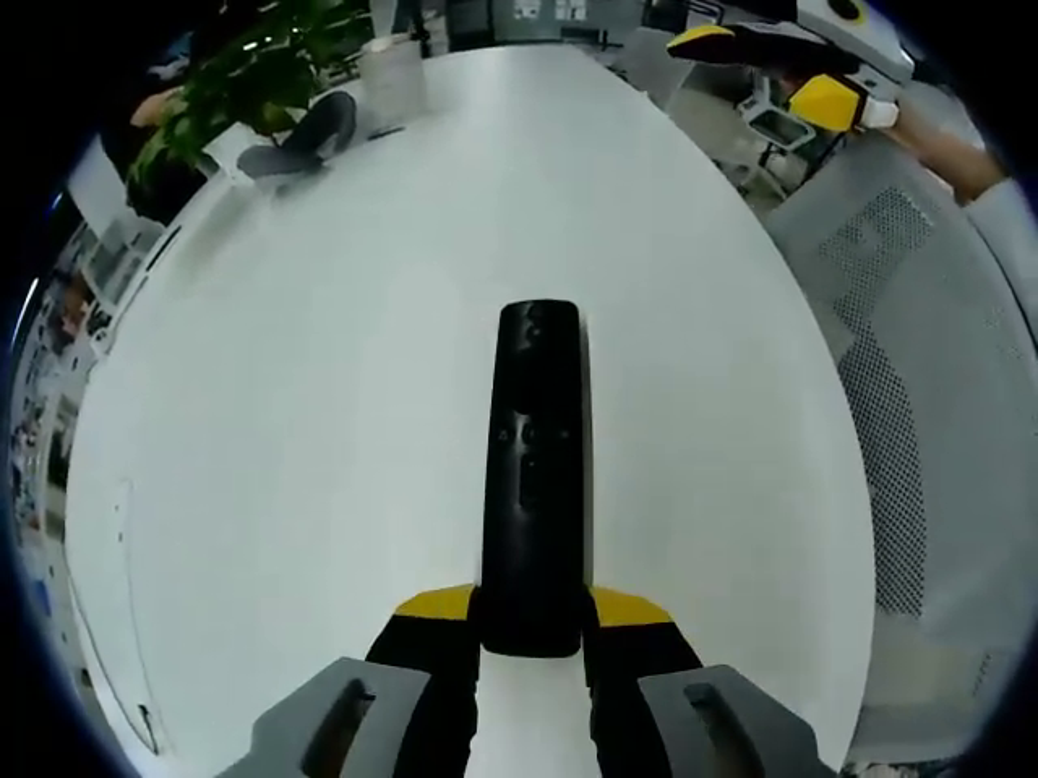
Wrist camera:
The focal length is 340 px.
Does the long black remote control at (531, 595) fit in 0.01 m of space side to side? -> No.
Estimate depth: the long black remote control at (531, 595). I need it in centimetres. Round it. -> 11 cm.
